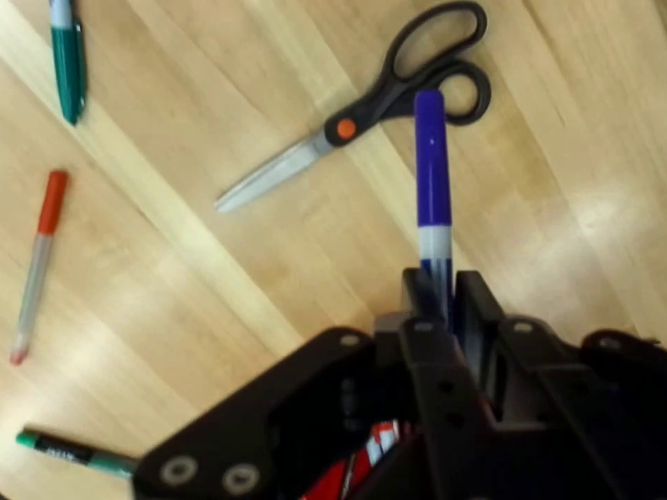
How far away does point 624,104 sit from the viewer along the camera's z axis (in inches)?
12.66

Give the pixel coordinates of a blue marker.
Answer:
[433,195]

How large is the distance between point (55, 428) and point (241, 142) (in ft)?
0.92

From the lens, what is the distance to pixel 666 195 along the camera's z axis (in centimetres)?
34.7

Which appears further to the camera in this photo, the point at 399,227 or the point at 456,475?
the point at 399,227

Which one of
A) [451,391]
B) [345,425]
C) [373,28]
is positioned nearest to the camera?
[451,391]

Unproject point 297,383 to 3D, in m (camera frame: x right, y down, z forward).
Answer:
(-0.007, 0.027, 0.103)

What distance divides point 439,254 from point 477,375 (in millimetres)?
39

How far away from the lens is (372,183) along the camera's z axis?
1.107 ft

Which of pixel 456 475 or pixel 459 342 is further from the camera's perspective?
pixel 459 342

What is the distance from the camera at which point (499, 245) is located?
0.36m

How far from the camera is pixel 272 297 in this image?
369 mm

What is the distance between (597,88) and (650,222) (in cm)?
10.7

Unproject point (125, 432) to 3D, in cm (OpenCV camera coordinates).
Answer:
(-16.6, 14.6, 41.6)

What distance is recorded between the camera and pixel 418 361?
0.11 meters

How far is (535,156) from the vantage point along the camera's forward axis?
0.33m

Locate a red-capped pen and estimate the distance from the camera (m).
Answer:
(37,267), 0.352 m

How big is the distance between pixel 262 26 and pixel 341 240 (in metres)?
0.14

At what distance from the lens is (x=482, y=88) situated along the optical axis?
1.005ft
